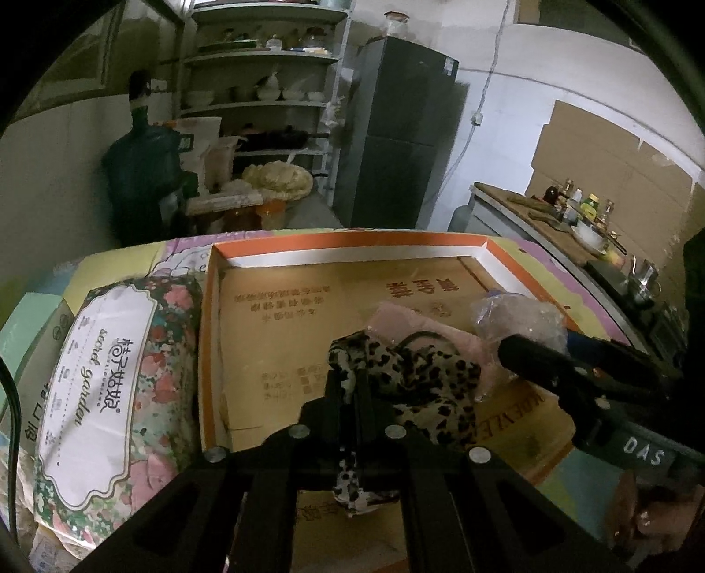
the depth at pixel (480, 350)? In cm, please.
Answer:
Approximately 15.4 centimeters
Find the depth of the flat pink cloth @ (419, 326). In cm, please.
Answer:
Approximately 17.3 centimeters
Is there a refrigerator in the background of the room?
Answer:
Yes, a dark refrigerator stands in the background.
Along the viewing direction, how far away is pixel (516, 415)? In cm, please.
Answer:
Approximately 15.4 centimeters
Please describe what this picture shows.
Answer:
A black gripper is positioned over a shallow orange-edged box holding fabric items on a table, with a floral packet to the left and shelves, a refrigerator and a kitchen counter in the background.
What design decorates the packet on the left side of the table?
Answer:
A floral pattern
Tell me which of pixel (234, 123) and pixel (528, 213) is more distant from the lens.
Answer:
Pixel (234, 123)
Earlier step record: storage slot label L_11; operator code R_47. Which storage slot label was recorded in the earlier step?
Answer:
The recorded storage slot label was L_11.
